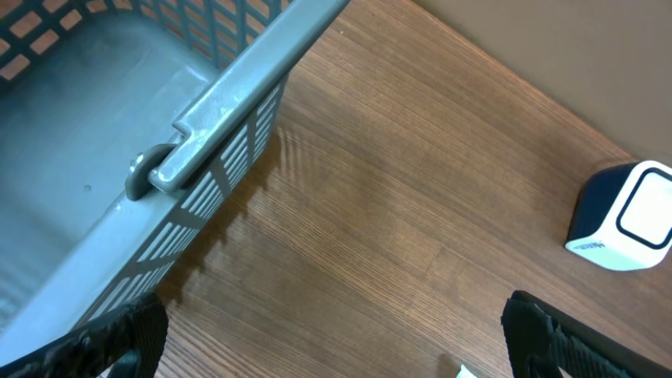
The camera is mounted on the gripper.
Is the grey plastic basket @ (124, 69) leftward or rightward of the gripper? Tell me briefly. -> To center on the grey plastic basket @ (124, 69), the arm must translate left.
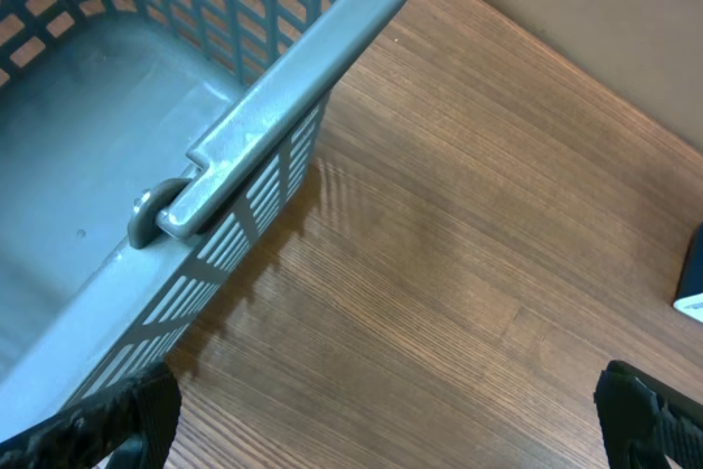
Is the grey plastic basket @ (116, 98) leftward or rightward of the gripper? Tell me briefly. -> To center on the grey plastic basket @ (116, 98), the arm must translate left.
